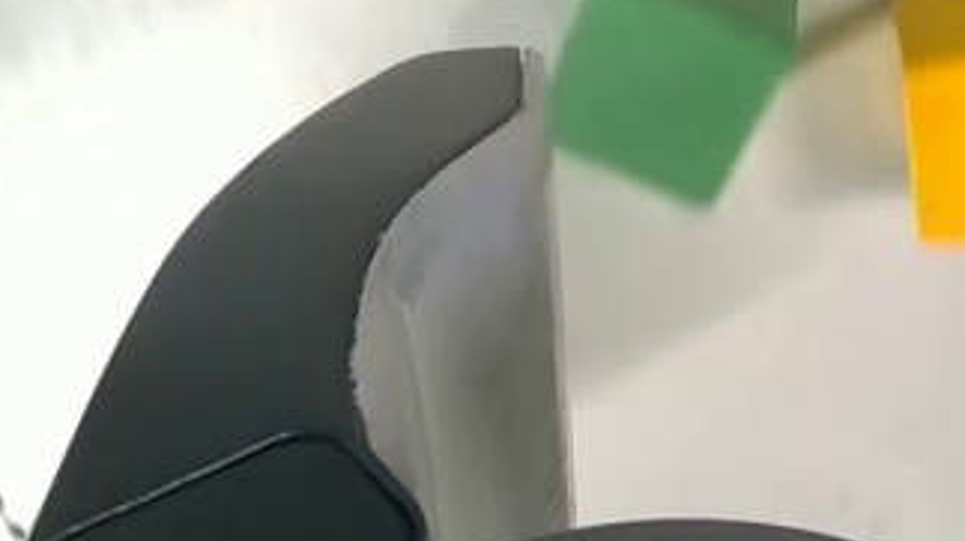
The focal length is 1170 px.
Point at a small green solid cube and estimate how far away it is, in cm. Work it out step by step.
Pixel: (679, 49)
Endpoints: (577, 14), (772, 97)
Size in the image = sqrt((772 - 577)^2 + (97 - 14)^2) = 212 px
Actual size ≈ 4.0 cm
Depth = focal length * actual size / size in the image = 1170 * 4.0 / 212 = 22.1 cm
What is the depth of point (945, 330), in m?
0.282
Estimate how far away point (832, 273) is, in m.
0.280
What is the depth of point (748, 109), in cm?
22.0
